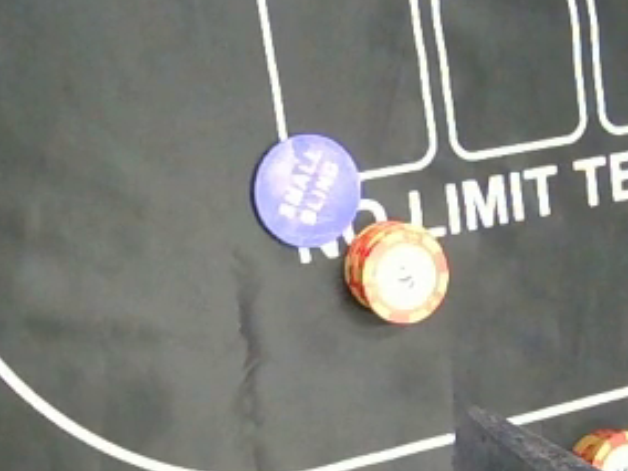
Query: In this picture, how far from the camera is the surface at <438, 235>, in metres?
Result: 0.400 metres
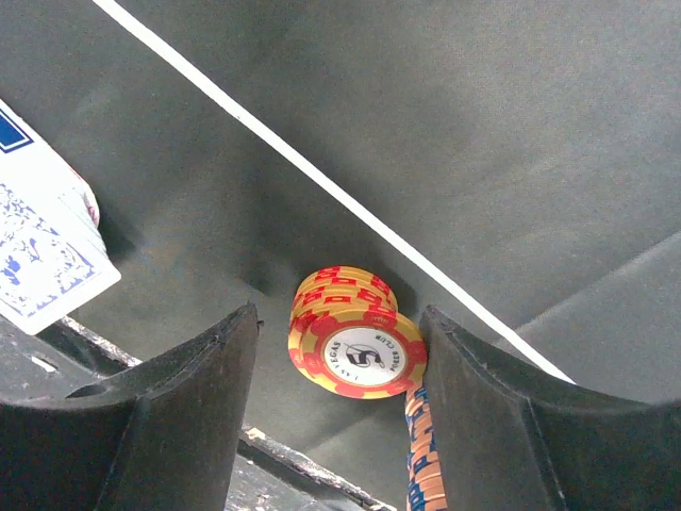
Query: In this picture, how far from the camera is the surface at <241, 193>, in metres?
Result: 0.140 metres
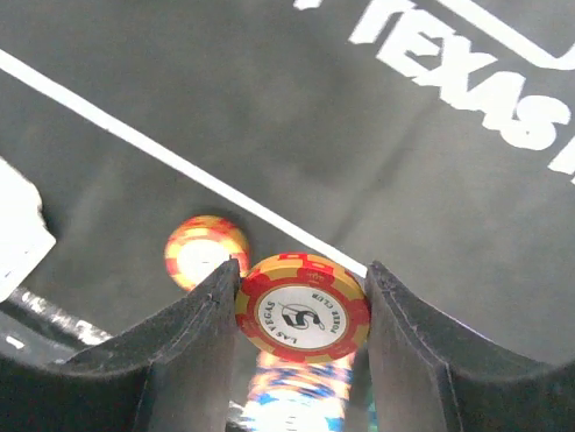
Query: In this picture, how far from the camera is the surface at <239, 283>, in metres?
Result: 0.137 metres
